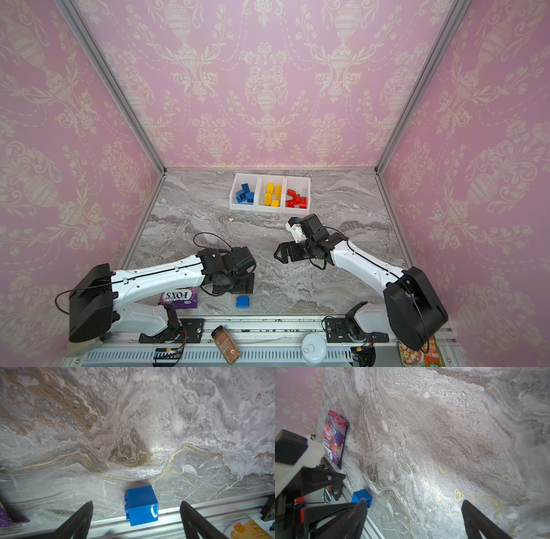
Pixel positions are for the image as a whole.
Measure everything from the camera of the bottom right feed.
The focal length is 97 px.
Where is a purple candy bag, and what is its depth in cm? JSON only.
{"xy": [334, 438], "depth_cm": 30.9}
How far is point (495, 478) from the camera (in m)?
0.126
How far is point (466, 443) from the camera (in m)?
0.142
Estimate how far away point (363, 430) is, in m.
0.277
